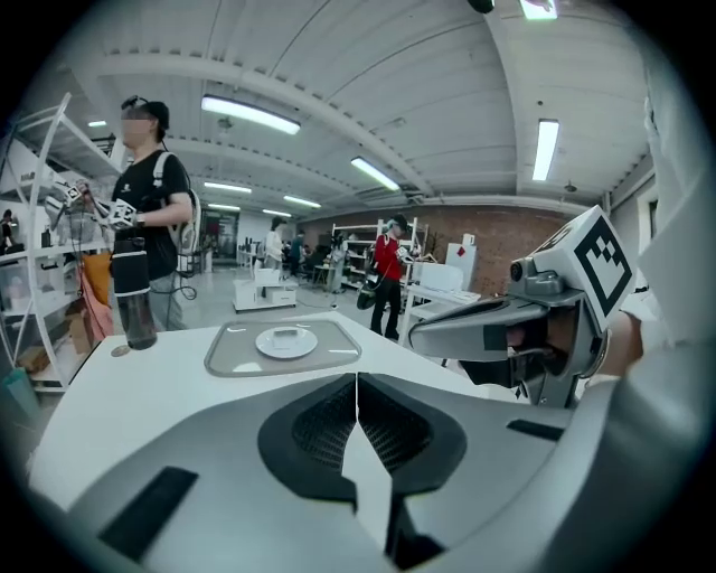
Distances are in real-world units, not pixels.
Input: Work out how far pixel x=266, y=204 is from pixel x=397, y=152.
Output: ~4.83 m.
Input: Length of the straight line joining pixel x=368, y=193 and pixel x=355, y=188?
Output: ~0.46 m.
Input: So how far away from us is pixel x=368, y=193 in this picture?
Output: ~4.16 m.
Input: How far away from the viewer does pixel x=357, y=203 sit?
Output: ~4.99 m.
